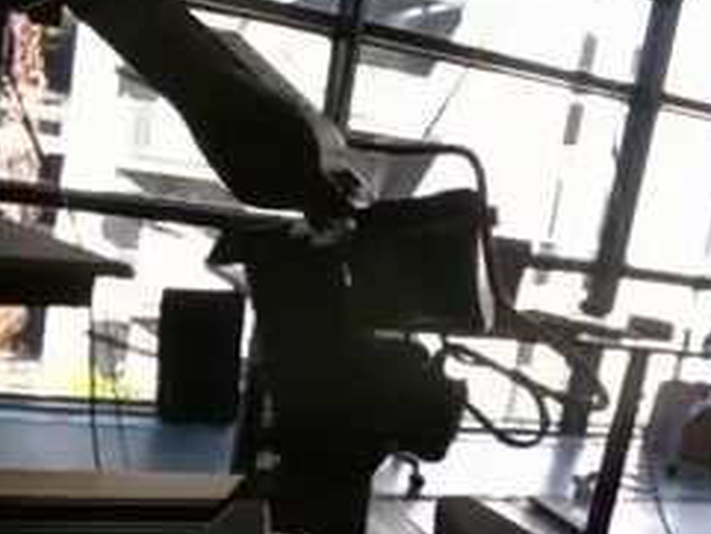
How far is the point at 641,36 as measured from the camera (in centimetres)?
457.0

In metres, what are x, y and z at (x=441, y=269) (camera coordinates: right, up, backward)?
(0.043, -0.003, -0.505)

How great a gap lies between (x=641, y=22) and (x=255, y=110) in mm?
4368

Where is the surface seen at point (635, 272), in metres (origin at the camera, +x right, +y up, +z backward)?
(1.345, -0.042, -4.789)

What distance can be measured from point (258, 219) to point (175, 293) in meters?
3.250

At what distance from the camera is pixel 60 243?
134.6 centimetres

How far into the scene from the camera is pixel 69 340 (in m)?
3.665

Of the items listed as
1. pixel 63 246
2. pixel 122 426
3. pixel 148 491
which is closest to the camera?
pixel 148 491

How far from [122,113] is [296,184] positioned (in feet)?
10.740

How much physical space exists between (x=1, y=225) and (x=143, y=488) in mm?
758

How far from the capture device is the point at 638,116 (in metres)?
4.648

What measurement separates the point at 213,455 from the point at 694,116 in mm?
2850

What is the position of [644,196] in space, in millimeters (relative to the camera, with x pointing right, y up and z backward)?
(1362, 322, -4745)

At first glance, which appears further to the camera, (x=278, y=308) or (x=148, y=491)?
(x=148, y=491)

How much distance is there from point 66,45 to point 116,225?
2.227ft

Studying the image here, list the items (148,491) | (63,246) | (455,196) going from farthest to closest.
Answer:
(63,246) > (148,491) > (455,196)

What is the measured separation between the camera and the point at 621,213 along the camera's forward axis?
4.693 meters

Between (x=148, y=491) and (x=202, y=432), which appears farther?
(x=202, y=432)

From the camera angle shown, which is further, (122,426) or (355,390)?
(122,426)

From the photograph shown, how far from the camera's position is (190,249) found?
3.795 meters

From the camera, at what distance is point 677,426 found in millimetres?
4561

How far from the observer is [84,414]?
370.0 cm

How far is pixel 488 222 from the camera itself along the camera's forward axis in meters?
0.511
